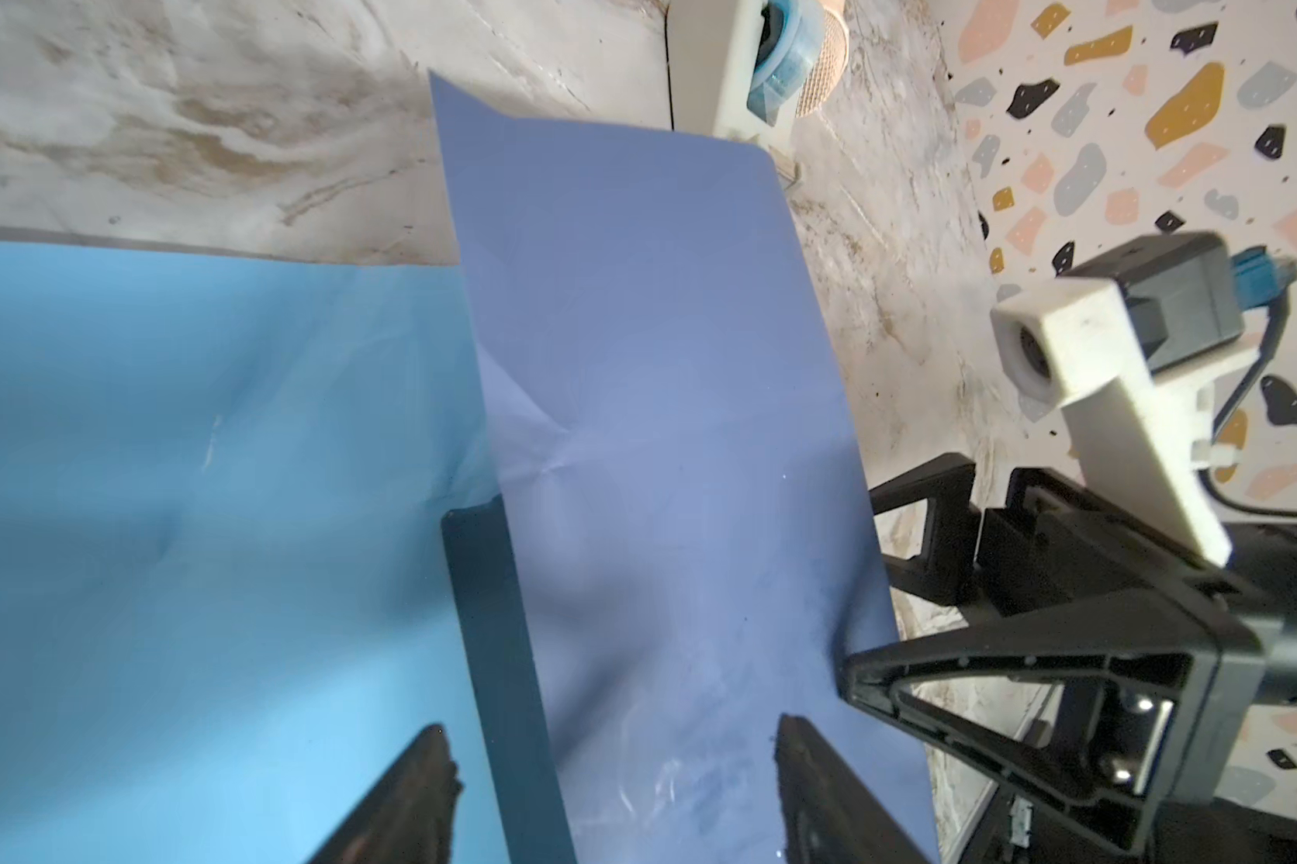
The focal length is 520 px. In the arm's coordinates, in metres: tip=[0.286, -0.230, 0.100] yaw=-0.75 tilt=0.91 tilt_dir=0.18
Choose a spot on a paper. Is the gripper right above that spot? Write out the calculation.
Paper: at (698, 557)
Going straight down, the gripper lands at: (440, 689)
Offset right in the picture ≈ 0.039 m
Offset up in the picture ≈ 0.035 m
Picture right, in the arm's axes = (cos(yaw), sin(yaw)) = (cos(-0.75), sin(-0.75)) = (0.732, -0.682)
Picture up, in the arm's axes = (-sin(yaw), cos(yaw)) = (0.682, 0.732)
Move = offset right × picture right + offset up × picture up = 0.039 × (0.732, -0.682) + 0.035 × (0.682, 0.732) = (0.052, -0.001) m
New position = tip + move = (0.286, -0.230) + (0.052, -0.001) = (0.338, -0.231) m
Distance to move = √(0.052² + (-0.001)²) = 0.052 m
Lined up (within 0.02 m)? 0.052 ≥ 0.02, so no
